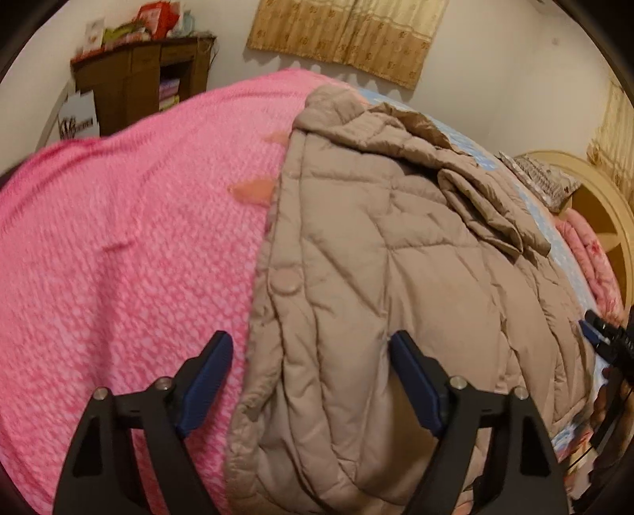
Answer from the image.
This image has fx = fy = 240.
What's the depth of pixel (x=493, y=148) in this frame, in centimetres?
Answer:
156.2 centimetres
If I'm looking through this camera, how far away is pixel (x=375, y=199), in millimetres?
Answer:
163 millimetres
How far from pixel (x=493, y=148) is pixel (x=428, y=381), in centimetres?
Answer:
251.7 centimetres
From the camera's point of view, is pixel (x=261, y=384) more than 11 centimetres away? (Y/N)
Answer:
N
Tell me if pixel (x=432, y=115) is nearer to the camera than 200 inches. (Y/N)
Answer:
Y
